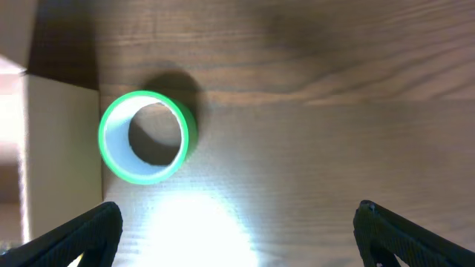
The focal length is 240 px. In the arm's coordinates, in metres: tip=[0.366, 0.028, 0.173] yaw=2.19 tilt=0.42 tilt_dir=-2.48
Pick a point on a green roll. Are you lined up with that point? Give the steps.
Green roll: pixel (139, 173)
Going straight down, the gripper lands at: (238, 162)
Error right in the image ≈ -0.101 m
Error up in the image ≈ -0.008 m
Image right, in the arm's axes = (cos(yaw), sin(yaw)) = (cos(2.19), sin(2.19)) = (-0.580, 0.814)
Image up, in the arm's axes = (-sin(yaw), cos(yaw)) = (-0.814, -0.580)
Move = error right × image right + error up × image up = -0.101 × (-0.580, 0.814) + (-0.008) × (-0.814, -0.580) = (0.065, -0.078) m
Target = tip + move = (0.366, 0.028) + (0.065, -0.078) = (0.431, -0.050) m
Length of the move = √(0.065² + (-0.078)²) = 0.102 m
Lined up (within 0.02 m)? 0.102 ≥ 0.02, so no
